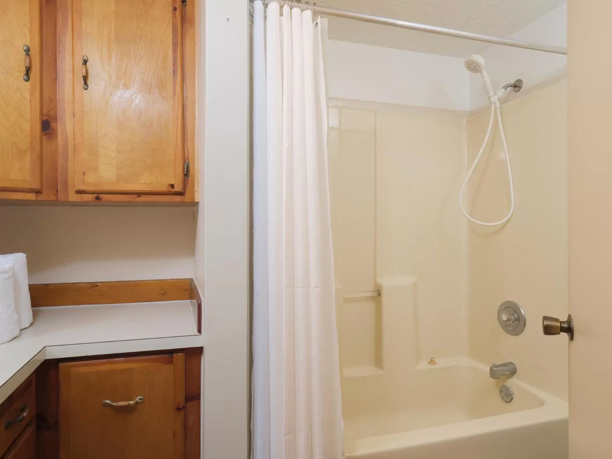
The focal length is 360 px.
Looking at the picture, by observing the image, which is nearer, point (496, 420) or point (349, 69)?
point (496, 420)

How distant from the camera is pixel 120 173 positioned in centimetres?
130

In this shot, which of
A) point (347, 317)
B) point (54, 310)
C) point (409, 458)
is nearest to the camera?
point (409, 458)

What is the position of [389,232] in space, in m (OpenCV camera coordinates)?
(0.48, 0.02, 2.03)

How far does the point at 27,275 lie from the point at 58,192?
18.8 inches

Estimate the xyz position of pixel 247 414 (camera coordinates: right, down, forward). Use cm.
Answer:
(-18, 56, 108)

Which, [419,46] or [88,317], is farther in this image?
[419,46]

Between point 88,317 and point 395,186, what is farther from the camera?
point 395,186

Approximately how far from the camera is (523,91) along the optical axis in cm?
180

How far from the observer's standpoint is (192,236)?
5.63 feet

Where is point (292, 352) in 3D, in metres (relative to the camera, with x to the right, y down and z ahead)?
(-0.04, 0.37, 1.08)

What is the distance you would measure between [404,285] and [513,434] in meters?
0.85

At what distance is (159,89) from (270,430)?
122 cm

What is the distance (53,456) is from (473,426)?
4.51 feet

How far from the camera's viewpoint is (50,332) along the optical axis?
3.86 feet

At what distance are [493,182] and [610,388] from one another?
147 cm

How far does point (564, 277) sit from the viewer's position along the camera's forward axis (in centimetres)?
157

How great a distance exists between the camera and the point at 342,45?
1.98 meters

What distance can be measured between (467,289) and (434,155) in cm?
83

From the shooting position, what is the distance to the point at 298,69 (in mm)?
1117

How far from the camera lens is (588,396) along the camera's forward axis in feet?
2.47

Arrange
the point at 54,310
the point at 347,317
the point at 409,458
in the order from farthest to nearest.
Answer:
the point at 347,317 → the point at 54,310 → the point at 409,458

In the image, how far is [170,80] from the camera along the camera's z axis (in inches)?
51.9
